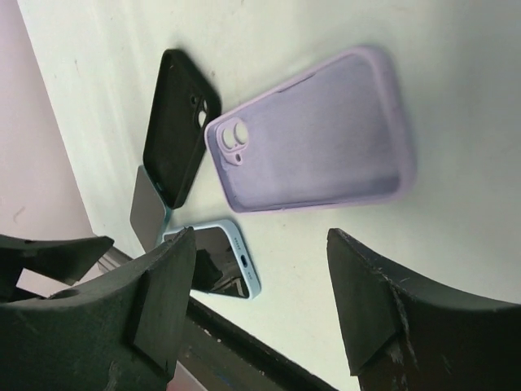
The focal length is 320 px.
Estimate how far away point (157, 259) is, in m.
0.10
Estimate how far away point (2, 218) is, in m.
0.65
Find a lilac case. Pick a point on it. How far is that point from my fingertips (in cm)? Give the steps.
Where the fingertips would meet: at (261, 233), depth ≈ 14.9 cm
Lilac case: at (326, 142), depth ≈ 18.2 cm
Forward = object depth - fingertip depth = 18.2 - 14.9 = 3.3 cm
Right of the fingertips ≈ 3.7 cm
Down from the fingertips ≈ -4.8 cm
Distance = √(forward² + right² + down²) = √(3.3² + 3.7² + (-4.8)²) = 6.9 cm
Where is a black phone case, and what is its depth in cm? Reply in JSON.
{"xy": [174, 144], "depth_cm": 30.8}
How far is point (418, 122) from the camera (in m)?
0.14
